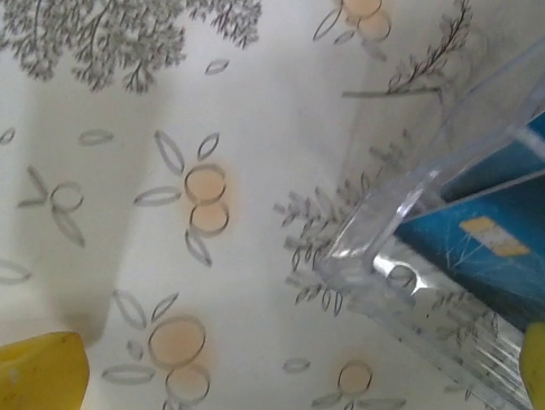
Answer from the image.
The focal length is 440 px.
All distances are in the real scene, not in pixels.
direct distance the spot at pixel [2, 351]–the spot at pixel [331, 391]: 7.0 cm.
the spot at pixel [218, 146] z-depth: 10.5 cm.
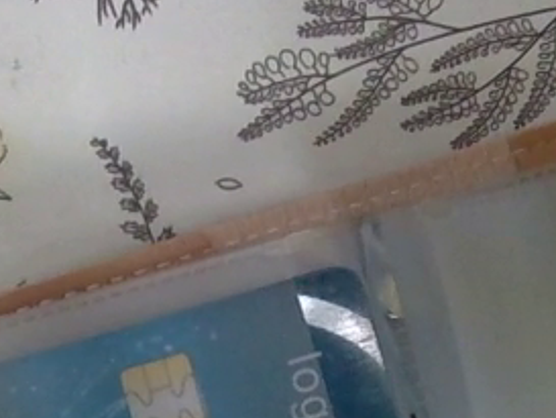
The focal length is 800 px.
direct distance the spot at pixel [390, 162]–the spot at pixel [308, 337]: 2.8 cm.
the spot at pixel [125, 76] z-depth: 10.6 cm.
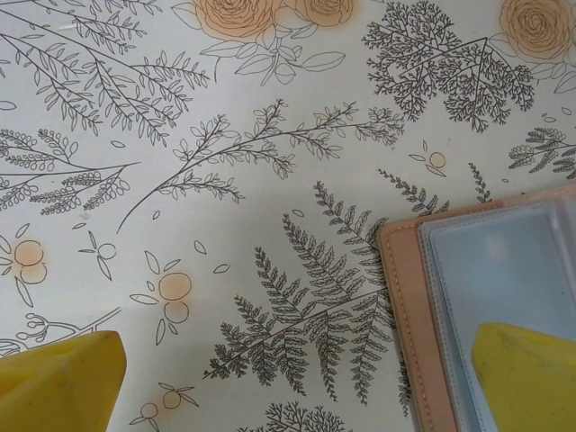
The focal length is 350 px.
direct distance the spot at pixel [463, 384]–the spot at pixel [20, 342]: 17.8 cm.
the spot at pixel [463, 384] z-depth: 14.6 cm.
